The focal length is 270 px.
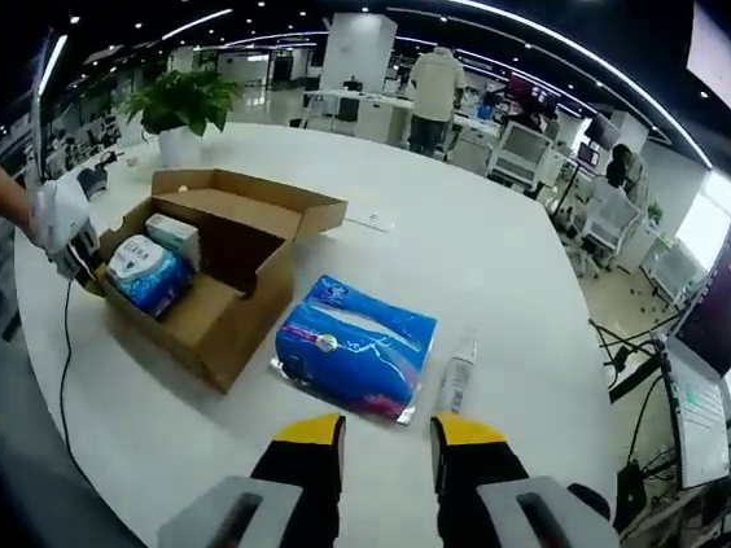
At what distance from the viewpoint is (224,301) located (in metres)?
0.315

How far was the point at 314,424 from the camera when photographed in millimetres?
92

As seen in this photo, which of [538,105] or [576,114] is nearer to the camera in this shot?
[538,105]

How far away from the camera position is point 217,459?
17.9 centimetres

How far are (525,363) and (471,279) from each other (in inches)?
6.54

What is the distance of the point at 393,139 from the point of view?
3.025 metres

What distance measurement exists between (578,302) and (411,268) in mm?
373

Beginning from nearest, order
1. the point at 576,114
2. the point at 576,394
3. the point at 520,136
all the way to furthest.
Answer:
the point at 576,394 < the point at 520,136 < the point at 576,114

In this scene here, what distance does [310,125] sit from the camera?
3.863m

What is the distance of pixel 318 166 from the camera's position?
69.8cm

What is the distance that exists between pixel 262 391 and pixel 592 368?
48.2 centimetres

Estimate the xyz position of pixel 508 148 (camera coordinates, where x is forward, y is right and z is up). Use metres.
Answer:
(2.007, 1.241, 1.143)

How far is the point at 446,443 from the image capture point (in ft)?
0.251

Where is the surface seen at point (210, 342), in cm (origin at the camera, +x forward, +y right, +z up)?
(18.7, -12.4, -5.2)

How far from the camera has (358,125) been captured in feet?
9.744

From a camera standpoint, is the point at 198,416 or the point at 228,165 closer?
the point at 198,416

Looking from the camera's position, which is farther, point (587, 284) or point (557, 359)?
point (587, 284)

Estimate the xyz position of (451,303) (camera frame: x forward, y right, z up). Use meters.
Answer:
(0.375, 0.122, -0.042)

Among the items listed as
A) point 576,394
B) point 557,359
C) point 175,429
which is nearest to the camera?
point 175,429

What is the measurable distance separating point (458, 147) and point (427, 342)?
2.957 metres

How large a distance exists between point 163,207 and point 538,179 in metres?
2.649

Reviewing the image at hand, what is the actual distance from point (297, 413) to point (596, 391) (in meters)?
0.427

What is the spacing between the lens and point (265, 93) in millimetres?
4656
